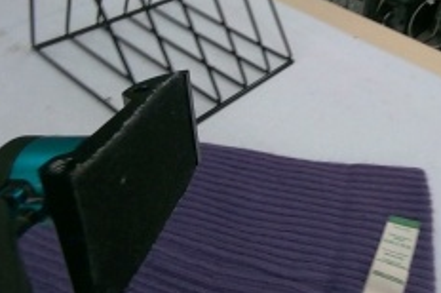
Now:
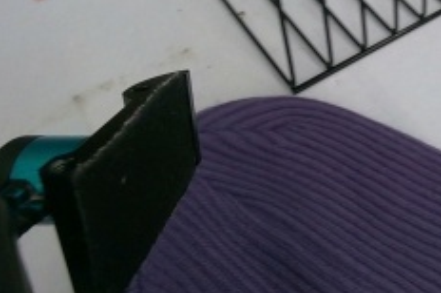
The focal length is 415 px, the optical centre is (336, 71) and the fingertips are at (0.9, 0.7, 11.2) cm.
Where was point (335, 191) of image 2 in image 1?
[195, 202]
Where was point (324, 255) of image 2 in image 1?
[188, 252]
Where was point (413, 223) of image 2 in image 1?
[267, 211]
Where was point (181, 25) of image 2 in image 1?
[50, 119]
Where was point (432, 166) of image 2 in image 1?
[280, 167]
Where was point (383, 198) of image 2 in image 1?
[238, 198]
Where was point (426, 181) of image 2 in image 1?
[276, 178]
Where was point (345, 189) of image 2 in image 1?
[204, 198]
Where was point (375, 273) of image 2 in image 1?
[236, 254]
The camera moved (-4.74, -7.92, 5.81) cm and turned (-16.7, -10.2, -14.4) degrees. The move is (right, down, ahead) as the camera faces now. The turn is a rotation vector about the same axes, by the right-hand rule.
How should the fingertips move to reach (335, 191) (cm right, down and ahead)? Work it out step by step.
Same point in image 1: (195, 202)
Lens distortion: small
Without the rotation = (195, 202) rotated by (16.7, 10.2, 14.4) degrees = (266, 48)
Disparity in y = 48 - 191 = -143 px
Pixels from centre = 48 - 71 = -23 px
Depth = (focal length × move down - pixels from centre × move ahead) / disparity = (415 × (-7.92) - (-23) × 5.81) / (-143) = (-3286.8 - (-133.63)) / (-143) = -3153.17 / (-143) = 22.1 cm
Right of the camera = (x - centre x) × depth / focal length = (335 - 336) × 22.1 / 415 = -0.1 cm
Down from the camera = (y - centre y) × depth / focal length = (191 - 71) × 22.1 / 415 = 6.4 cm
From the fingertips = (right, down, depth) - fingertips = (-0.1, 6.4, 22.1) - (0.9, 0.7, 11.2) = (-1.0, 5.7, 10.9) cm
Between the fingers? no
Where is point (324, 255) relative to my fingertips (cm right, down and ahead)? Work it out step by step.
Same point in image 1: (188, 252)
Lens distortion: small
Without the rotation = (188, 252) rotated by (16.7, 10.2, 14.4) degrees = (252, 89)
Disparity in y = 89 - 255 = -166 px
Pixels from centre = 89 - 71 = 18 px
Depth = (focal length × move down - pixels from centre × move ahead) / disparity = (415 × (-7.92) - 18 × 5.81) / (-166) = (-3286.8 - 104.58) / (-166) = -3391.38 / (-166) = 20.4 cm
Right of the camera = (x - centre x) × depth / focal length = (324 - 336) × 20.4 / 415 = -0.6 cm
Down from the camera = (y - centre y) × depth / focal length = (255 - 71) × 20.4 / 415 = 9.0 cm
From the fingertips = (right, down, depth) - fingertips = (-0.6, 9.0, 20.4) - (0.9, 0.7, 11.2) = (-1.5, 8.3, 9.2) cm
Between the fingers? no
